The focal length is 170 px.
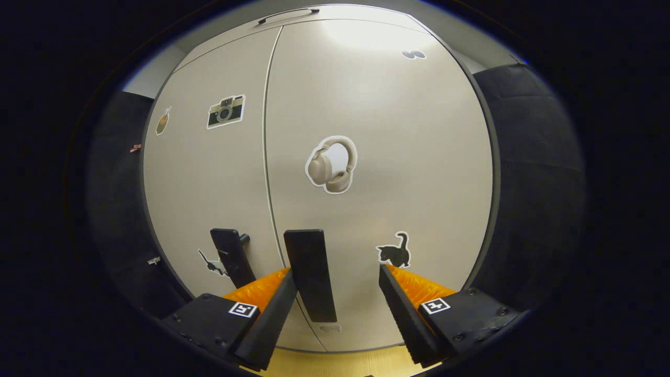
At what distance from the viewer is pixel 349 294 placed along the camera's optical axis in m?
0.165

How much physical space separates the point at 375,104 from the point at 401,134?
39 millimetres

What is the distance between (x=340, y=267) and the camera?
0.157 m

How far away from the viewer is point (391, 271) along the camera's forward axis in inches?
4.82

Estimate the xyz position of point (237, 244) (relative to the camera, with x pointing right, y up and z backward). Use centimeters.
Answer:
(-8.2, -4.9, -11.7)

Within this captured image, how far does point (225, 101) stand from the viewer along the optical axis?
0.129 m

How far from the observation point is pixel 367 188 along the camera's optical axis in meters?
0.143

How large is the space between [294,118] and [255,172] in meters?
0.067

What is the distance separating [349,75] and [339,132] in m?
0.072

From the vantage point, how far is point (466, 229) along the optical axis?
151 mm

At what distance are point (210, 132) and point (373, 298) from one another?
294mm

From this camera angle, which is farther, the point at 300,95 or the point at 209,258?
the point at 209,258

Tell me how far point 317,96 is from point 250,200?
0.420 ft

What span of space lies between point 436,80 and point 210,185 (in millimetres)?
286

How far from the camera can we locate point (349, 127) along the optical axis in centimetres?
13.5

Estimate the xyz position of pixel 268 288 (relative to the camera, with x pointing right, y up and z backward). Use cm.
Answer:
(-4.9, -7.9, -9.7)

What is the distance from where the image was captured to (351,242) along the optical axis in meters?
0.152

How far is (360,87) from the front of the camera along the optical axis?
128mm

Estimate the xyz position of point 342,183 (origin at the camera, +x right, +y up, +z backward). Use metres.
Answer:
(0.005, 0.009, -0.143)
